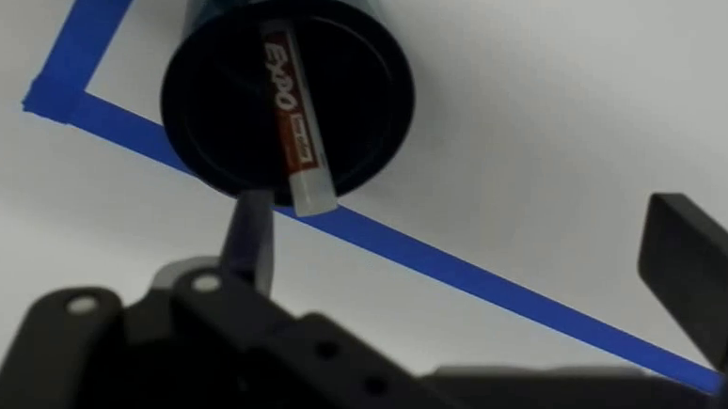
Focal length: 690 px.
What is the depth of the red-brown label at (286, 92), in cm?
31.1
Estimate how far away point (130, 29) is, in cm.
35.3
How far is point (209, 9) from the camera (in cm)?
26.5
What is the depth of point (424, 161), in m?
0.422
